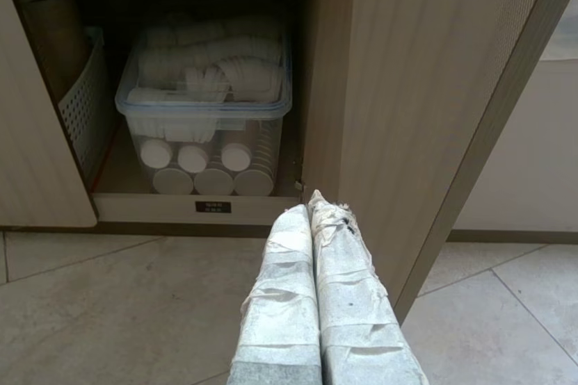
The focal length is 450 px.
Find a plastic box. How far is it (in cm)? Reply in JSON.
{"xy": [202, 99], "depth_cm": 83.1}
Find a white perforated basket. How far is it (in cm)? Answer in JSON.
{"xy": [87, 111], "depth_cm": 90.7}
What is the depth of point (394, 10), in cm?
39.9
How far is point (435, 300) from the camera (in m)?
0.893
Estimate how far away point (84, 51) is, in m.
0.903
